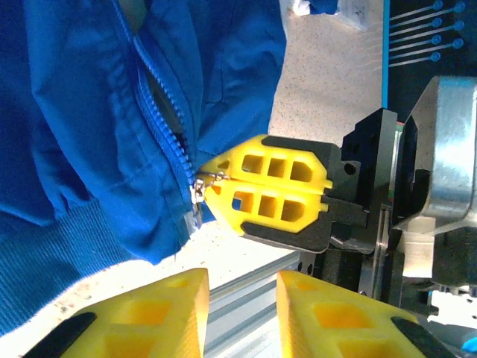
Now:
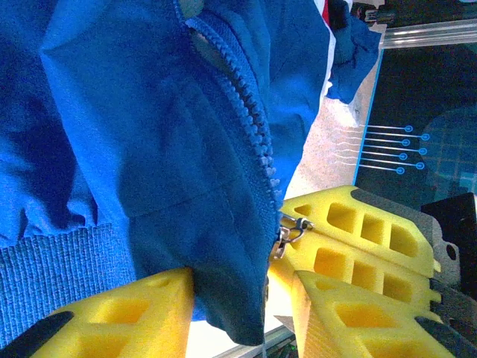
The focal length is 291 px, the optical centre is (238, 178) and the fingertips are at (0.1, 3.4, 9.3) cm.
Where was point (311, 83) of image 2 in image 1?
[269, 18]
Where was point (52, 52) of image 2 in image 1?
[39, 93]
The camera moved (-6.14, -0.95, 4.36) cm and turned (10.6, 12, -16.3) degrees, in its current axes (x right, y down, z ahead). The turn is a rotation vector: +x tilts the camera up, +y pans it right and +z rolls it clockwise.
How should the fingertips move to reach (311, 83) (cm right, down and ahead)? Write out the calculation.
Match in image 1: (269, 18)
Lens distortion: small
With the camera's turn undone = (269, 18) rotated by (-10.6, -12, 16.3) degrees = (241, 89)
Parallax in x = 241 - 311 = -70 px
Pixels from centre = 241 - 238 = 3 px
Depth = (focal length × move right - pixels from centre × move ahead) / parallax = (291 × (-6.14) - 3 × 4.36) / (-70) = (-1786.74 - 13.08) / (-70) = -1799.82 / (-70) = 25.7 cm
Right of the camera = (x - centre x) × depth / focal length = (311 - 238) × 25.7 / 291 = 6.4 cm
Down from the camera = (y - centre y) × depth / focal length = (83 - 178) × 25.7 / 291 = -8.4 cm
Offset = (right, down, depth) - fingertips = (6.4, -8.4, 25.7) - (0.1, 3.4, 9.3) = (6.3, -11.8, 16.4) cm
Would closing now pinch that exact spot? no
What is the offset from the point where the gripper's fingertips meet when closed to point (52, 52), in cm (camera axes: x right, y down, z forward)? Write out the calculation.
Match in image 1: (39, 93)
Lens distortion: small
With the camera's turn undone = (39, 93) rotated by (-10.6, -12, 16.3) degrees = (-19, 72)
Parallax in x = -19 - 52 = -71 px
Pixels from centre = -19 - 238 = -257 px
Depth = (focal length × move right - pixels from centre × move ahead) / parallax = (291 × (-6.14) - (-257) × 4.36) / (-71) = (-1786.74 - (-1120.52)) / (-71) = -666.22 / (-71) = 9.4 cm
Right of the camera = (x - centre x) × depth / focal length = (52 - 238) × 9.4 / 291 = -6.0 cm
Down from the camera = (y - centre y) × depth / focal length = (52 - 178) × 9.4 / 291 = -4.1 cm
Offset = (right, down, depth) - fingertips = (-6.0, -4.1, 9.4) - (0.1, 3.4, 9.3) = (-6.1, -7.5, 0.1) cm
Would closing now pinch that exact spot? no
